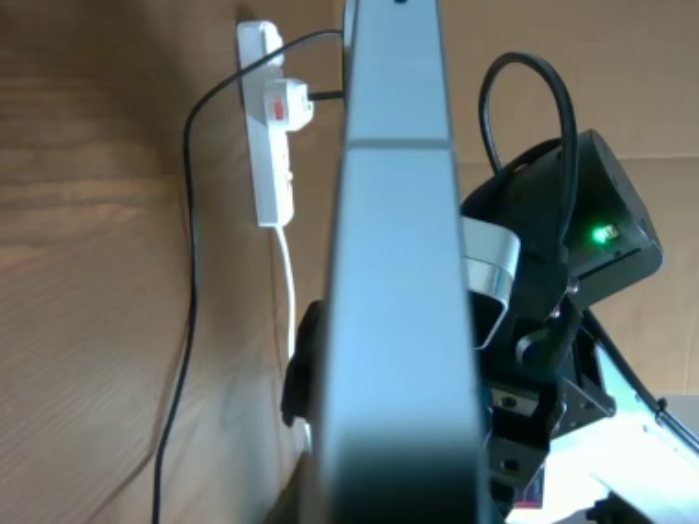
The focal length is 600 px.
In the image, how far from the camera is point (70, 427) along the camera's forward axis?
1.156ft

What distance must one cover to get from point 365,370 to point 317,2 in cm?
88.9

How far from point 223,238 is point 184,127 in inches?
4.52

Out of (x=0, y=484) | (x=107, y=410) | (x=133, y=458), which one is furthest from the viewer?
(x=133, y=458)

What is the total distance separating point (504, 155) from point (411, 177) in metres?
0.92

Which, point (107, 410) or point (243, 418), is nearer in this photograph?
point (107, 410)

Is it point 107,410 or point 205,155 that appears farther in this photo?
point 205,155

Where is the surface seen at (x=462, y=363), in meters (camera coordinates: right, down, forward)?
(0.013, 0.011, 0.067)

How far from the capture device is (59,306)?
343 mm

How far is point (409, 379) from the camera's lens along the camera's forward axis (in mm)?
65

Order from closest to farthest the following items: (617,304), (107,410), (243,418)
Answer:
(107,410) < (243,418) < (617,304)

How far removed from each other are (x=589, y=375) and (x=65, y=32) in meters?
0.35

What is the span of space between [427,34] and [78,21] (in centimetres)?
31.6

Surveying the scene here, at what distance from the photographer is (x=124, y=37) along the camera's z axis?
398 millimetres

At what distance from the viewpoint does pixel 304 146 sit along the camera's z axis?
2.657 feet

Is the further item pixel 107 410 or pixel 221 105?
pixel 221 105

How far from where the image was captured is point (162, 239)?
1.478ft

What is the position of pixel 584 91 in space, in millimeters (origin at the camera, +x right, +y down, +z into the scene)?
(362, -264, 894)

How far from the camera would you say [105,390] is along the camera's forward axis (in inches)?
15.15

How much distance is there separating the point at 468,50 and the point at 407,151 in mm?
910

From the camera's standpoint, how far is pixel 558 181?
0.804 ft

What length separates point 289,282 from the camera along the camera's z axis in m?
0.70

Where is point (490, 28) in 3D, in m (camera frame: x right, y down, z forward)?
(0.218, -0.362, 0.902)
